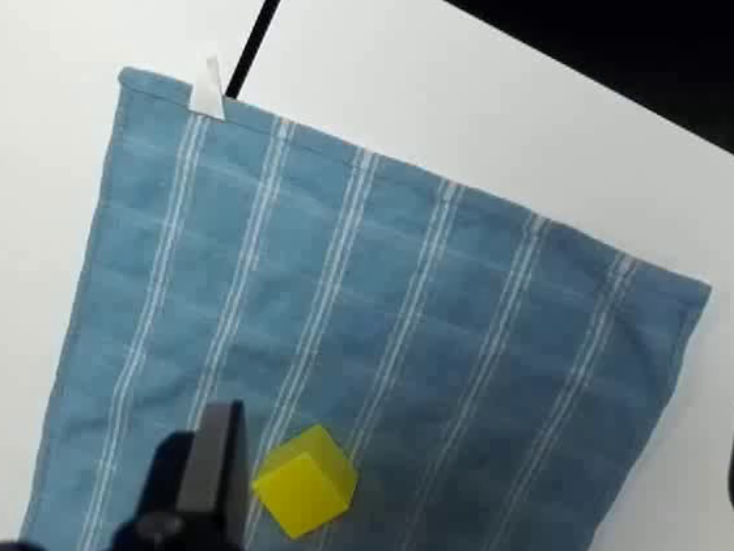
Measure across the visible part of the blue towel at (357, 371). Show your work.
Physical span ≈ 40.6 cm
Opposite edges: (73, 309), (647, 435)
Apparent span = sqrt((647 - 73)^2 + (435 - 309)^2) = 588 px
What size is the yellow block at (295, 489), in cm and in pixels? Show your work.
Physical span ≈ 6.3 cm
Opposite edges: (269, 510), (343, 454)
Apparent span = sqrt((343 - 269)^2 + (510 - 454)^2) = 93 px
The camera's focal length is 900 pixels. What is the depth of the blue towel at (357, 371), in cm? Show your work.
Depth = focal length * physical span / apparent span = 900 * 40.6 / 588 = 62.1 cm
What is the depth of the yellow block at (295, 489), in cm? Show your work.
Depth = focal length * physical span / apparent span = 900 * 6.3 / 93 = 61.0 cm
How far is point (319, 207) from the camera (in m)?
0.59
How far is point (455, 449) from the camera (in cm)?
61.4
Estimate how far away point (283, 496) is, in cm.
60.6
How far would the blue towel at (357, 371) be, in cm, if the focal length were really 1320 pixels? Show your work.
Depth = focal length * physical span / apparent span = 1320 * 40.6 / 588 = 91.1 cm
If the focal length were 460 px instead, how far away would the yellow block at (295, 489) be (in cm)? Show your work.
Depth = focal length * physical span / apparent span = 460 * 6.3 / 93 = 31.2 cm
